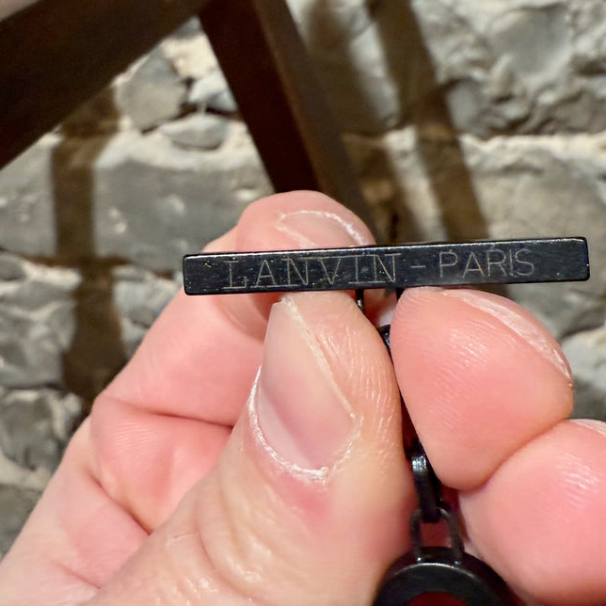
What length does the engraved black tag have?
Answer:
3.6 centimetres.
